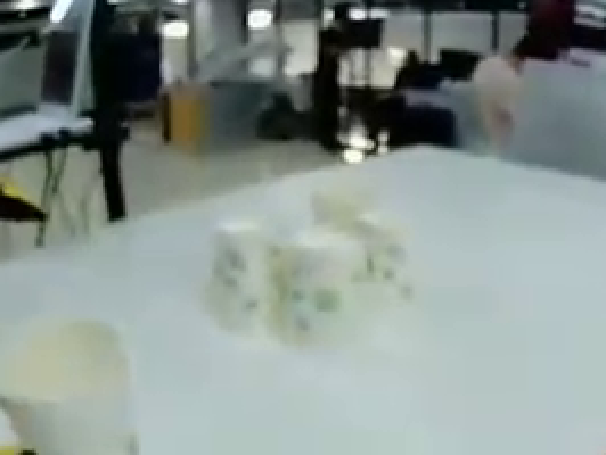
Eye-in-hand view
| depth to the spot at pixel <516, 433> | 260mm. |
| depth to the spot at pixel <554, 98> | 1016mm. |
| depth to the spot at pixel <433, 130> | 4459mm. |
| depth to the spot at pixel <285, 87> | 5481mm. |
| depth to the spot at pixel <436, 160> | 1091mm. |
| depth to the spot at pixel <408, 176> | 921mm. |
